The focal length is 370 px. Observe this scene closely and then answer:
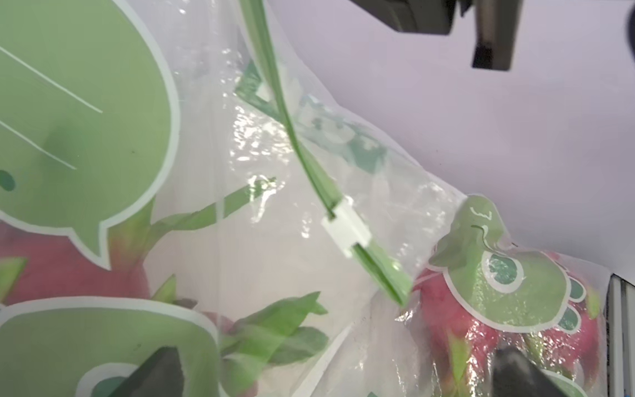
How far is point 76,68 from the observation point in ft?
0.47

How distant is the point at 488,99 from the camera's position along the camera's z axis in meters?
0.52

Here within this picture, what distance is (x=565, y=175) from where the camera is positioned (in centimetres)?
51.8

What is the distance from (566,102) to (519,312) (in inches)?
11.24

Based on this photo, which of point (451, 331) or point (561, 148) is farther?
point (561, 148)

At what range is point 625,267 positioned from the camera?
21.31 inches

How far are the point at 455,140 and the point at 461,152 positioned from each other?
2.1cm

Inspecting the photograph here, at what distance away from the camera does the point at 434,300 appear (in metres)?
0.37

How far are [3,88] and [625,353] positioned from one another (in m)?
0.65

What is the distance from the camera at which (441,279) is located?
0.38 m

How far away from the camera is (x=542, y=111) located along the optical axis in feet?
1.61

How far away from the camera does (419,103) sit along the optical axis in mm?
587

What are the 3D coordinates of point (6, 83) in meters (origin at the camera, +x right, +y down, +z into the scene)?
(-0.116, -0.041, 0.145)

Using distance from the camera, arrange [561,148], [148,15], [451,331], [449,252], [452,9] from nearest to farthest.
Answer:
[452,9]
[148,15]
[451,331]
[449,252]
[561,148]

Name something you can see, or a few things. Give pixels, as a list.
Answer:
- white slider (346,233)

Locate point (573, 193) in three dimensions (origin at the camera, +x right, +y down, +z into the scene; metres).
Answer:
(0.375, -0.007, 0.526)

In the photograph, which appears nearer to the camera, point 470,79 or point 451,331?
point 451,331

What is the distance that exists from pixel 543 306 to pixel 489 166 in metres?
0.27
